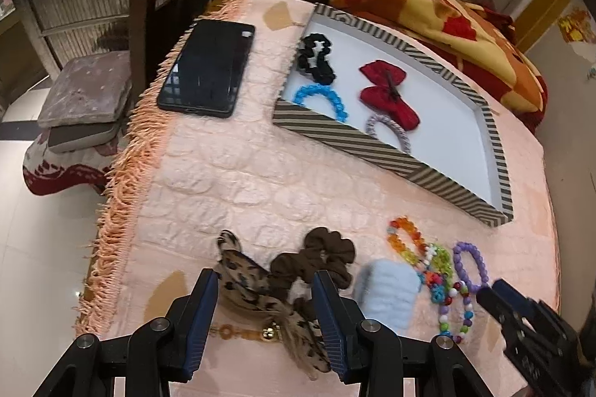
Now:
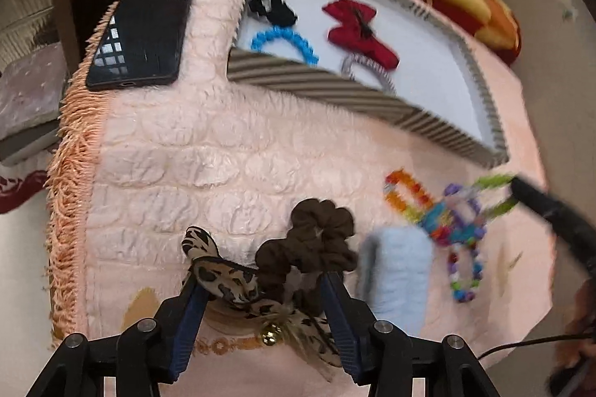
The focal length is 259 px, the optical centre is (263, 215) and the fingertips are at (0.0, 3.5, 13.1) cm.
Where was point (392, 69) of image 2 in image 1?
[411, 129]
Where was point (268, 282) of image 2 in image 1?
[276, 285]
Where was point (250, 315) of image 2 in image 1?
[257, 308]
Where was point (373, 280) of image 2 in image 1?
[363, 301]
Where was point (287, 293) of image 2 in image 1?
[290, 299]
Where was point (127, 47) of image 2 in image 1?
[192, 78]
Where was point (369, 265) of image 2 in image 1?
[362, 290]
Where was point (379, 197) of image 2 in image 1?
[381, 237]
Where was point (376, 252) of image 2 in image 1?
[369, 278]
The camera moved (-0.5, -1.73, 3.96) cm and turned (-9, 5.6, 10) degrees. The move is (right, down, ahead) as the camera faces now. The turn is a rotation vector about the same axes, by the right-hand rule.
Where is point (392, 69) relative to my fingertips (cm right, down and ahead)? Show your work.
Same point in image 1: (411, 129)
Lens distortion: too large to triangulate
Depth by eye: about 21.2 cm
Right of the camera: about 13.4 cm
Down from the camera: about -15.2 cm
Offset = (right, down, depth) - fingertips = (13.4, -15.2, 21.2) - (0.0, 3.5, 13.1) = (13.4, -18.7, 8.1) cm
Would the fingertips close on that exact spot? no
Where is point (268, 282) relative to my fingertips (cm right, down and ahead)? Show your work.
Same point in image 1: (276, 285)
Lens distortion: small
With the camera's turn undone = (276, 285) rotated by (9, -5.6, -10) degrees = (259, 242)
Shift in y = 242 - 282 = -40 px
Pixels from centre = 242 - 215 = 27 px
Depth = (focal length * move down - pixels from centre * move ahead) / shift = (259 * (-1.73) - 27 * 3.96) / (-40) = (-448.07 - 106.92) / (-40) = -554.99 / (-40) = 13.9 cm
Right of the camera = (x - centre x) * depth / focal length = (268 - 263) * 13.9 / 259 = 0.3 cm
Down from the camera = (y - centre y) * depth / focal length = (282 - 215) * 13.9 / 259 = 3.6 cm
Offset = (right, down, depth) - fingertips = (0.3, 3.6, 13.9) - (0.0, 3.5, 13.1) = (0.3, 0.1, 0.8) cm
Would the fingertips close on that exact spot? maybe
